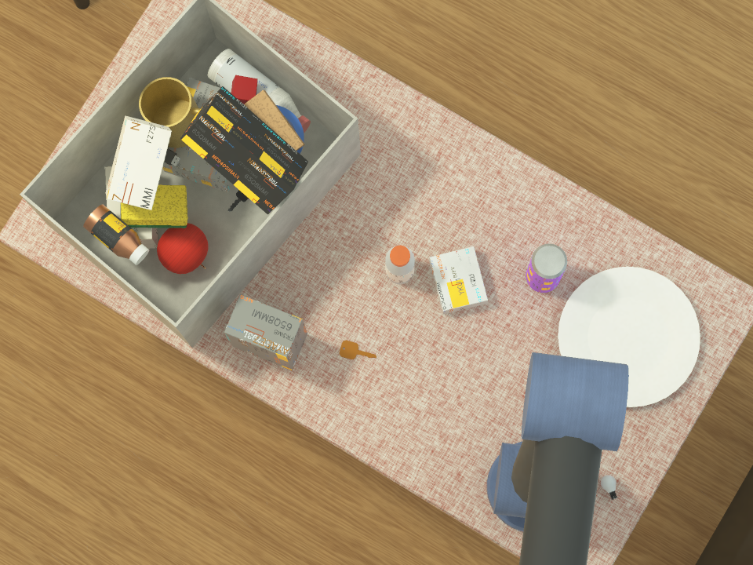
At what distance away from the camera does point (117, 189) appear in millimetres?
2718

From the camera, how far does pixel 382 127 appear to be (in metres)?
2.979

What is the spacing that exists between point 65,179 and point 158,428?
81.0cm

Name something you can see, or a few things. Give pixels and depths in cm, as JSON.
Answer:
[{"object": "key", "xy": [353, 351], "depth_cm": 291.7}, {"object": "box", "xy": [266, 332], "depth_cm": 277.2}]

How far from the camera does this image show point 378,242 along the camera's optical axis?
9.673 ft

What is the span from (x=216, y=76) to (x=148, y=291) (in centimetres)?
34.8

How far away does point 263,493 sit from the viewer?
3522 mm

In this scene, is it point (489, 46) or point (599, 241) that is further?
point (489, 46)

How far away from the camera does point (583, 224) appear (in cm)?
294.9

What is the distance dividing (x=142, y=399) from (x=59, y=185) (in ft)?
2.593

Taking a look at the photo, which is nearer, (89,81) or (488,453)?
(488,453)

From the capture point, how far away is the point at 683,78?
3.646 meters

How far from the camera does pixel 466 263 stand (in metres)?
2.906

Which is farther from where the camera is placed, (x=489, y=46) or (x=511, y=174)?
(x=489, y=46)

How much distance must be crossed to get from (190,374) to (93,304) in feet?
0.752

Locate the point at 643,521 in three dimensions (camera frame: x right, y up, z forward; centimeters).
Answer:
(49.2, -44.0, 350.5)

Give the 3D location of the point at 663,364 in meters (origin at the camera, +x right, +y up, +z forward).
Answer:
(0.438, -0.125, 2.905)

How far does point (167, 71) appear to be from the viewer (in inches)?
114.49
